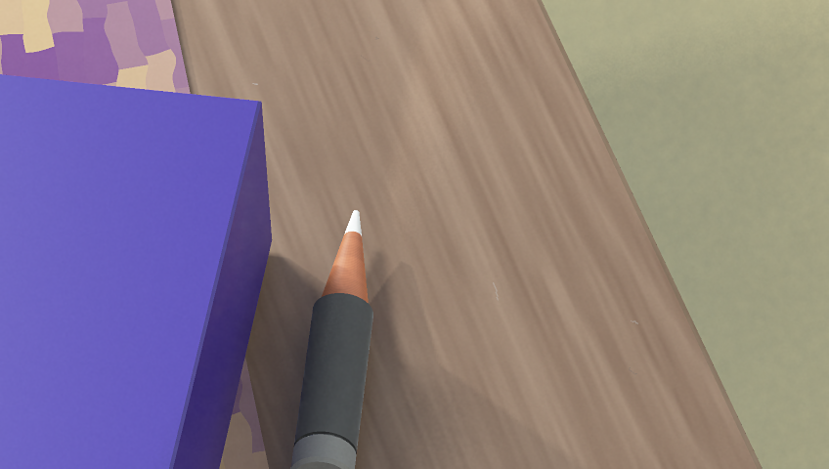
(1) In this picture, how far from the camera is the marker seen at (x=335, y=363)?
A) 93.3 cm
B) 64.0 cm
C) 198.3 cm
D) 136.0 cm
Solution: A
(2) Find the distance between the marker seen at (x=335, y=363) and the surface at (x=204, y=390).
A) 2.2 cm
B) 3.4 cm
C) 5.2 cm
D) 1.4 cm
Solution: C
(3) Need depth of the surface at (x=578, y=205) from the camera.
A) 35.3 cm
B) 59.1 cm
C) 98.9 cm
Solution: C
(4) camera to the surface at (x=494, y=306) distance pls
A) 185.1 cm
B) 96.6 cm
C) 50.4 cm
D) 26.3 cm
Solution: B
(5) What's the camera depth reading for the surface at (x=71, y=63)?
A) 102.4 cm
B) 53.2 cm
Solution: A
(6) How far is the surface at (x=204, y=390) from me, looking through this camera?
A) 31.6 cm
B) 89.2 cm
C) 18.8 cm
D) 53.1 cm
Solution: B
